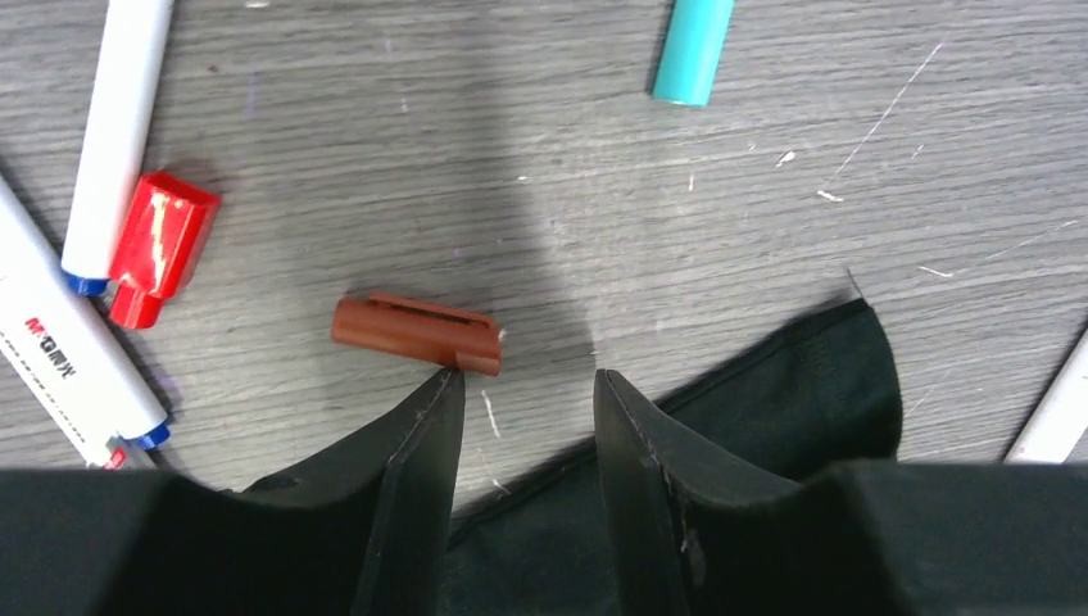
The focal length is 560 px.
Operator: What does the brown cap at <447, 336> measure across? Tell me briefly.
Robot: About 1.4 centimeters across.
Operator: Which is closer: the blue-ended pen at <685, 69>, the black cloth? Tell me briefly.
Robot: The closer one is the blue-ended pen.
Operator: Estimate the camera's range to the red cap at <137, 307>. Tell me briefly.
Robot: Close to 11.9 centimeters.
Operator: Roughly how long would you say the brown cap at <447, 336> is? Tell me briefly.
Robot: Looks like 4.0 centimeters.
